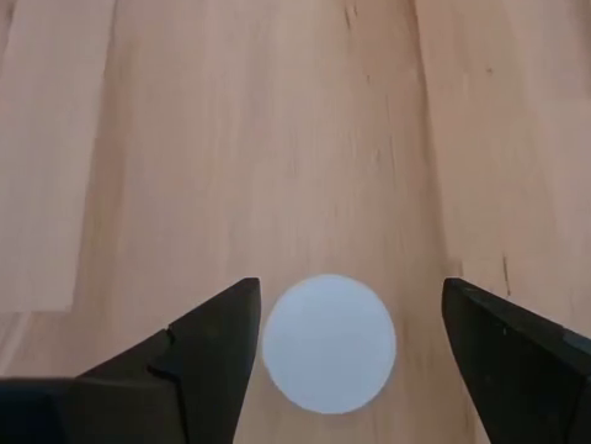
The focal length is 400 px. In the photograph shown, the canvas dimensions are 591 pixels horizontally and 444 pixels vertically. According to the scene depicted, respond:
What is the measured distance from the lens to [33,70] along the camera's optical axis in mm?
176

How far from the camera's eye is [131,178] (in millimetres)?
159

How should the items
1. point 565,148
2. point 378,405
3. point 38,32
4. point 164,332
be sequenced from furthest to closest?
point 38,32
point 565,148
point 378,405
point 164,332

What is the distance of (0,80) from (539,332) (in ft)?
0.709

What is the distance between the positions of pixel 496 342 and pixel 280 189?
9.7 centimetres

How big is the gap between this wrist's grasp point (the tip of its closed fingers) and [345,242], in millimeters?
39

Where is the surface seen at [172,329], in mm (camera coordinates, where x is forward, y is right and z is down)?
(75, -22, 20)

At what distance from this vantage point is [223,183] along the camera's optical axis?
0.156m

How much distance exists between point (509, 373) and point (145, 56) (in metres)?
0.178

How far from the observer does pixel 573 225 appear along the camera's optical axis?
5.57 inches

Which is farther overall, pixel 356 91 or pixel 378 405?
pixel 356 91

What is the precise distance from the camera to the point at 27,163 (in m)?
0.164

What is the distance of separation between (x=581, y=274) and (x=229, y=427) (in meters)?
0.131

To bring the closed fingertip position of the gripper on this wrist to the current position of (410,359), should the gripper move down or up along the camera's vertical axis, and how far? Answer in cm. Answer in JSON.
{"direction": "down", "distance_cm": 2.8}

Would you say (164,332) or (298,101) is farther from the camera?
(298,101)

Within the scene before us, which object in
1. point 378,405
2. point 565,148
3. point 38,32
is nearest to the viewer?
point 378,405

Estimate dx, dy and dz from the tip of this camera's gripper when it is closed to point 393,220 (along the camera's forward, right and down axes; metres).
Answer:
(0.039, 0.020, -0.020)

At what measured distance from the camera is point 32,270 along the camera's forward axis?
151mm

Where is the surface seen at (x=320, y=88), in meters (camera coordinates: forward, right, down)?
(0.165, 0.011, -0.056)

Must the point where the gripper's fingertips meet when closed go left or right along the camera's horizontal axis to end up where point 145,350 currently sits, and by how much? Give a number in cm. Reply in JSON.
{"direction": "left", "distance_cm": 4.1}

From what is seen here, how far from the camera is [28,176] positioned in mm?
162

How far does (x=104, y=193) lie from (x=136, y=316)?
0.050m

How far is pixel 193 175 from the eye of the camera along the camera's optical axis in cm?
15.7

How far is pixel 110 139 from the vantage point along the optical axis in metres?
0.164

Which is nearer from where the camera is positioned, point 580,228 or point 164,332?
point 164,332

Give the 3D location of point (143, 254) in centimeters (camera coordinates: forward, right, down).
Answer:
(15.0, -5.6, 1.2)
